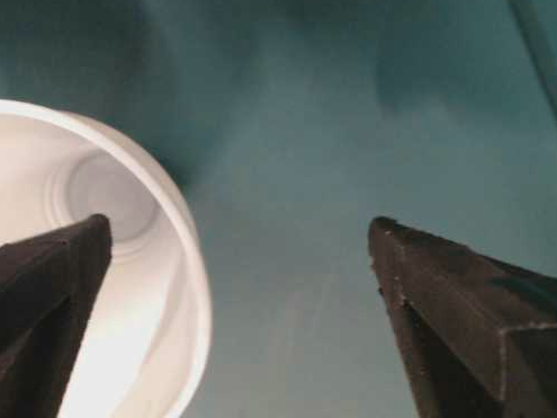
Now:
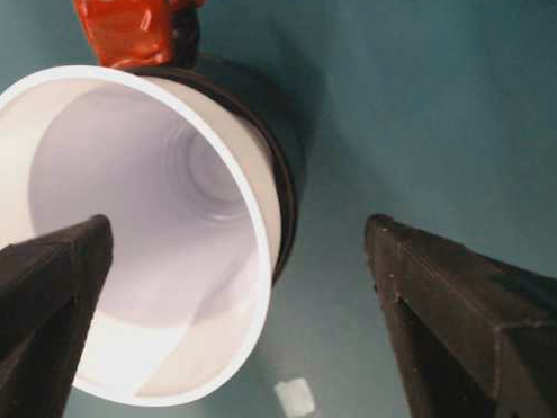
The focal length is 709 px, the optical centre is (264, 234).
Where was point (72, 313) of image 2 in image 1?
on the gripper
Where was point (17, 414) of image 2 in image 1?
on the gripper
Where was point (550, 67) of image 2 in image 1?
out of view
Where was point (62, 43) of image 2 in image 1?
out of view
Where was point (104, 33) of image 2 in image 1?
out of view
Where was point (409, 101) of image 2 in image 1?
out of view
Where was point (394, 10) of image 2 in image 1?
out of view
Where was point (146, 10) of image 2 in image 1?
out of view
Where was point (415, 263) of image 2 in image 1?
on the gripper
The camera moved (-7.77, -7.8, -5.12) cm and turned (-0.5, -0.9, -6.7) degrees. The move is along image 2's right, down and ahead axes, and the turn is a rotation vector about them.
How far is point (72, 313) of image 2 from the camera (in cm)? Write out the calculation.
In image 1: it moves with the camera, so can't triangulate
Estimated depth ≈ 10.8 cm
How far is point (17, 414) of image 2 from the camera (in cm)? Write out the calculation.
In image 1: it moves with the camera, so can't triangulate
Estimated depth ≈ 9.2 cm
